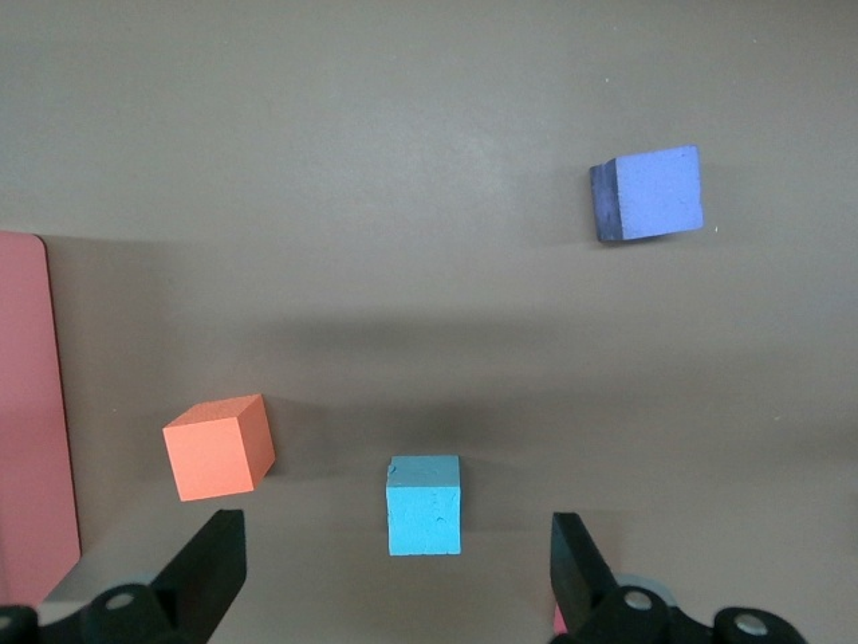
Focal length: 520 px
**Question:** left/right distance from the fingertips to the blue block at (645, 193)
[mm] Answer in JSON. Use signs: + is right.
**Answer:** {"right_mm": 161}

**Question:** How far forward until the jaws are level with the blue block at (645, 193)? [mm] Answer in JSON.
**Answer:** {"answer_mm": 216}

